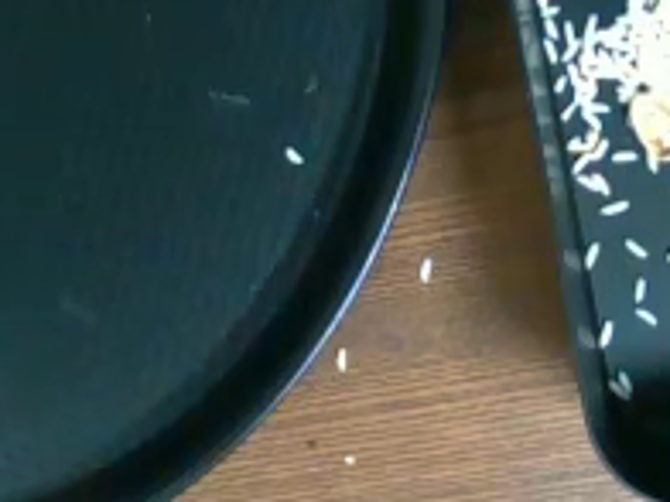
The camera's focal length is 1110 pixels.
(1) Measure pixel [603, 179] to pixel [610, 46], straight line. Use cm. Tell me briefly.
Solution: They're about 3.4 centimeters apart.
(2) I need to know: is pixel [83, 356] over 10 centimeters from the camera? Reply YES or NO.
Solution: YES
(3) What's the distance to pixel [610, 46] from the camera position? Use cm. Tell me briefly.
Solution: Pixel [610, 46] sits about 29.1 centimeters away.
